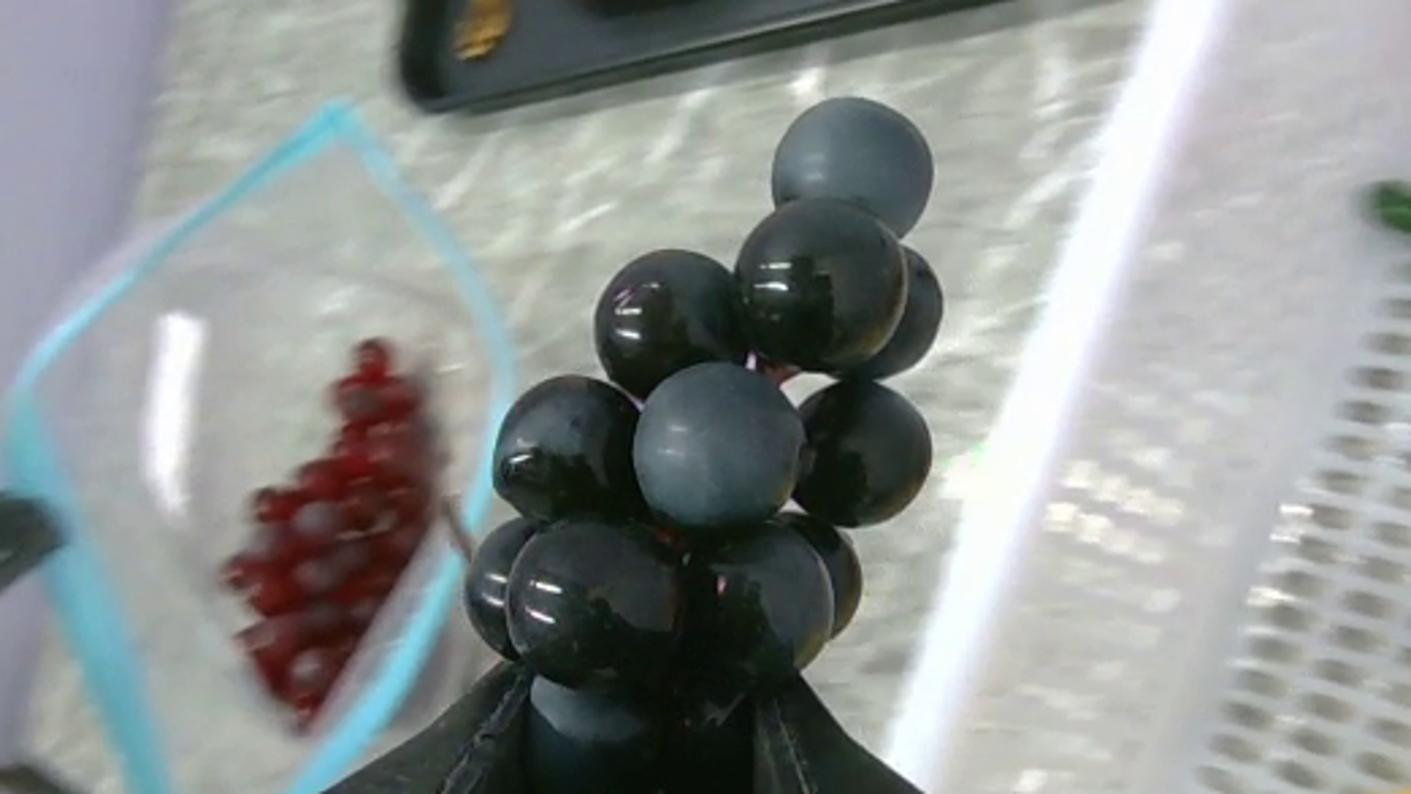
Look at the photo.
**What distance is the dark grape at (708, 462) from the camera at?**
approx. 0.11 meters

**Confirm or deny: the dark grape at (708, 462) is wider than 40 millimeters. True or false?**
false

